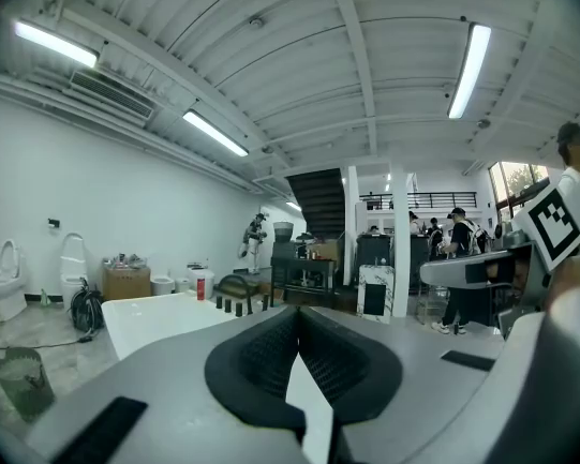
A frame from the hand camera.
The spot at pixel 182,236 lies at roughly 4.09m from the camera.
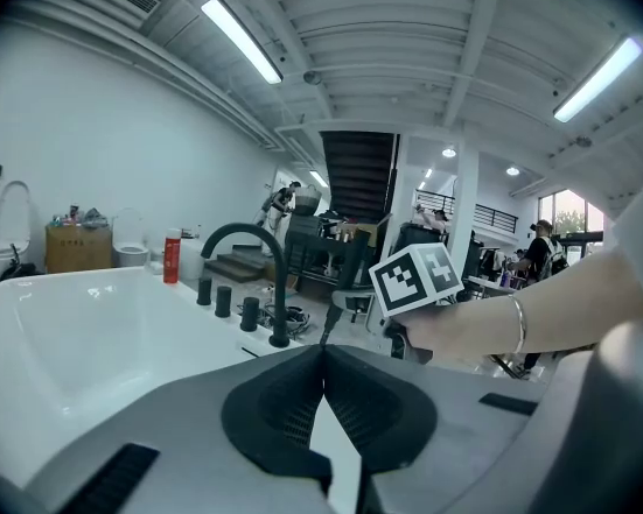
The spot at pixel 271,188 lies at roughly 5.65m from the camera.
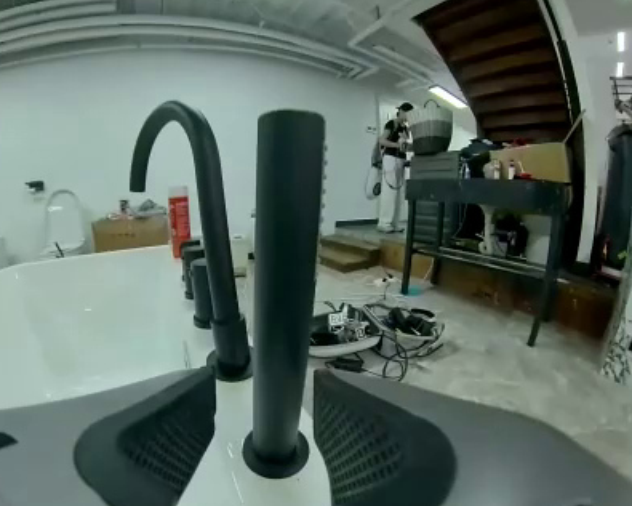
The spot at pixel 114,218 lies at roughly 1.95m from the camera.
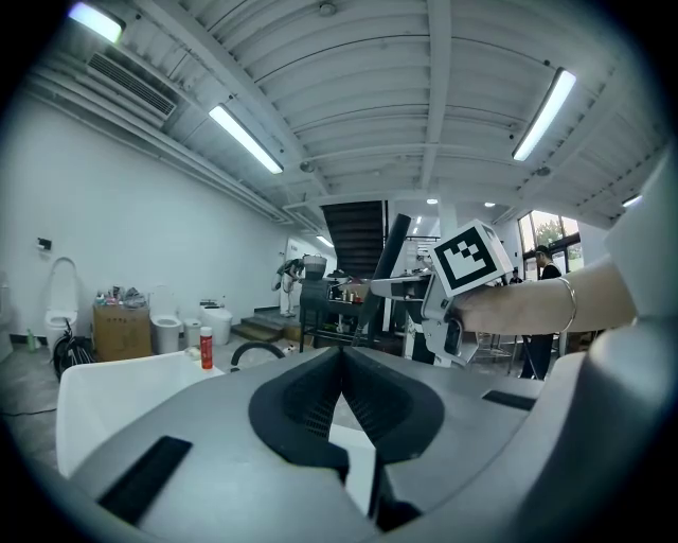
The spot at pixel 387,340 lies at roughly 3.25m from the camera.
